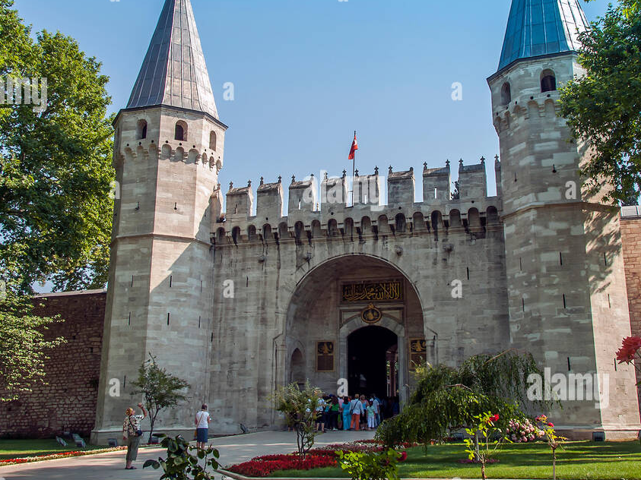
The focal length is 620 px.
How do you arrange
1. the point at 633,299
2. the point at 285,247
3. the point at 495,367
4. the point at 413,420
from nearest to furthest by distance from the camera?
the point at 413,420
the point at 495,367
the point at 633,299
the point at 285,247

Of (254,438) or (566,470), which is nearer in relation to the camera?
(566,470)

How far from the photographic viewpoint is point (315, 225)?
21.9 m

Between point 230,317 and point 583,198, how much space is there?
1218 cm

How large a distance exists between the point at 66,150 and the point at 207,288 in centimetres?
713

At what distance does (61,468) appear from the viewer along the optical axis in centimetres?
1304

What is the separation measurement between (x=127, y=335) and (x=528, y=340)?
12.3 metres

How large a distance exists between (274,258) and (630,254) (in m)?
11.6

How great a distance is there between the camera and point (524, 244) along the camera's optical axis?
18.0 metres

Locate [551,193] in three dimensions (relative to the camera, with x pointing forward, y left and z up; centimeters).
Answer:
(1780, -670, 136)

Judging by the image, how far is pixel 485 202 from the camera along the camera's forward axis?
1987 centimetres

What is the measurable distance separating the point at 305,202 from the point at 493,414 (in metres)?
15.0

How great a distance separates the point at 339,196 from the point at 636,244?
9.65m

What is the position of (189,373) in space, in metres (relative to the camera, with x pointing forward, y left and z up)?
(20.79, 4.28, -4.38)

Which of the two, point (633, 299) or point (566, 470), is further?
point (633, 299)

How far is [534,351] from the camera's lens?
667 inches

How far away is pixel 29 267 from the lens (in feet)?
69.8

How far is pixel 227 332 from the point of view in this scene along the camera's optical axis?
21.9 m

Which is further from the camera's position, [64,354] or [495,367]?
[64,354]

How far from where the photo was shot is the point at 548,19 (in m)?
19.7

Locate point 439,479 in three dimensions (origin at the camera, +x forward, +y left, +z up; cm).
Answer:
(951, -181, -365)

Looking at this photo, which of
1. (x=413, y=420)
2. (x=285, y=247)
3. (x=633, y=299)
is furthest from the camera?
(x=285, y=247)

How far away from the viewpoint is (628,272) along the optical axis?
1872cm
